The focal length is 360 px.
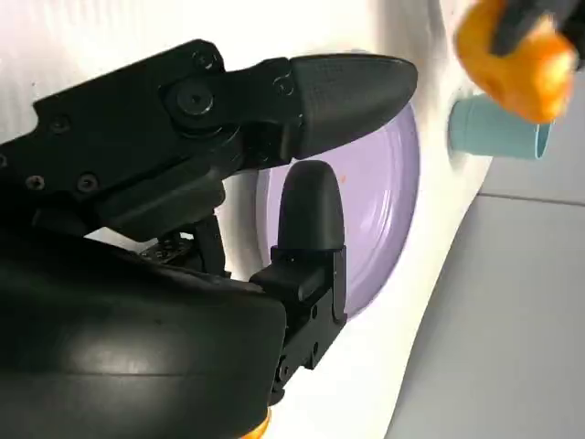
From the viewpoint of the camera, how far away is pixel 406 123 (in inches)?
12.69

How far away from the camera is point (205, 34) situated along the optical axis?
0.579 feet

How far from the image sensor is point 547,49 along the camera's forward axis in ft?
0.765

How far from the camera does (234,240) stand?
0.704 ft

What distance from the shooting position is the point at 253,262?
0.228 meters

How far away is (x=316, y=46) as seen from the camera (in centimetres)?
23.1

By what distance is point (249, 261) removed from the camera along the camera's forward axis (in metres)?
0.225

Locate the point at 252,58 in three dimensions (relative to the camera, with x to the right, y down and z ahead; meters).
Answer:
(-0.022, -0.089, 0.199)

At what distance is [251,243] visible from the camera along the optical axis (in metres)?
0.224

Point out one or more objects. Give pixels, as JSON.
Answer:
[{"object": "plate", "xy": [388, 210]}, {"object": "carried bread", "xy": [516, 59]}]
